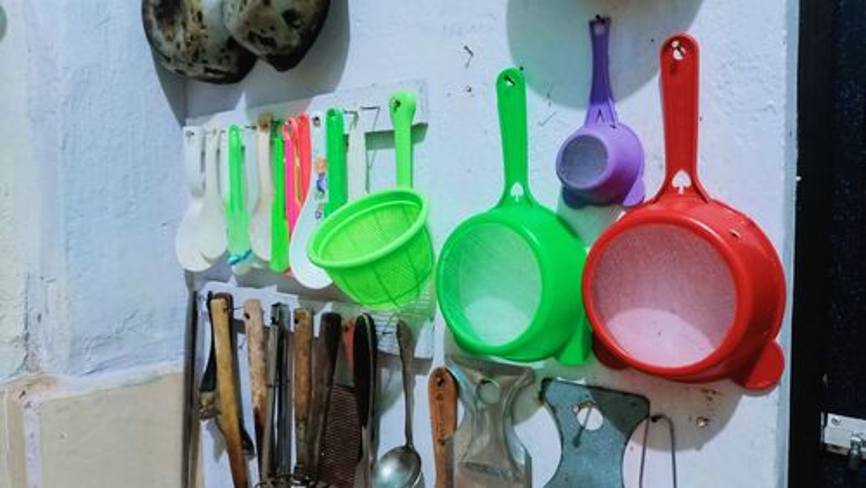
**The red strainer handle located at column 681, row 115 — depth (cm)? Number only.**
105.1

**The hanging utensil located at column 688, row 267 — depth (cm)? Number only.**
103.5

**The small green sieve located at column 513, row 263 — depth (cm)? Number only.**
113.9

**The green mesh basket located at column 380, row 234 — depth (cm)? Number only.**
128.8

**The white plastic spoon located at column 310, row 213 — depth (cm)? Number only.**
138.1

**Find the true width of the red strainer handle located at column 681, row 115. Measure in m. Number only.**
0.030

